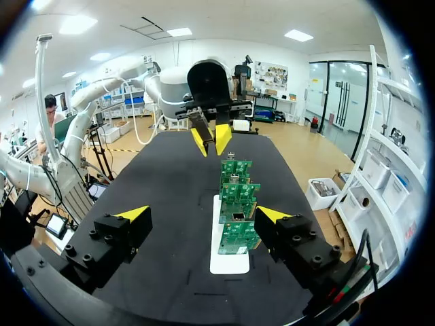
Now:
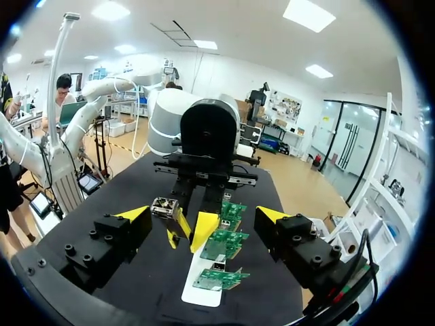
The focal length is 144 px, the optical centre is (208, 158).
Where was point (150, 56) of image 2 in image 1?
[127, 56]
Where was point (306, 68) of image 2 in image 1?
[285, 34]
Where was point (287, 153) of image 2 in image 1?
[283, 121]
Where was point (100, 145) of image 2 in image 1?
[99, 152]
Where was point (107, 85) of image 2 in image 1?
[95, 89]
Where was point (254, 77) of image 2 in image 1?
[235, 53]
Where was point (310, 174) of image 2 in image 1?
[310, 136]
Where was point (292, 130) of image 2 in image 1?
[284, 97]
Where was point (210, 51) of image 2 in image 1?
[185, 37]
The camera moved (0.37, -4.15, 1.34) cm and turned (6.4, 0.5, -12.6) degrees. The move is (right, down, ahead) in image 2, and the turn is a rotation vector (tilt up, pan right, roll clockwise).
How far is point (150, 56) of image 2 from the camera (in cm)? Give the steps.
Same point in image 1: (127, 56)
Lens distortion: too large to triangulate
Depth by eye ≈ 361.9 cm
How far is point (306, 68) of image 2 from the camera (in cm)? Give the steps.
Same point in image 1: (285, 34)
Lens distortion: too large to triangulate
Depth by eye ≈ 242.7 cm
